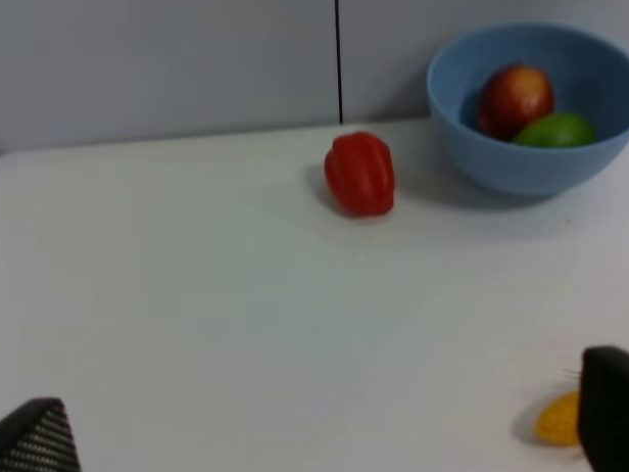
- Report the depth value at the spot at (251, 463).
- Its depth is about 44.3 cm.
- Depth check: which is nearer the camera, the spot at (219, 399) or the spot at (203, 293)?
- I'd say the spot at (219, 399).
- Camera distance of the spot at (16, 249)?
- 60.4 cm or so.
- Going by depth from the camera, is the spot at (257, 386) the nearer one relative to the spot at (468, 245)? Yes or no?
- yes
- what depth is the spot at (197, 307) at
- 54.2 cm, roughly.
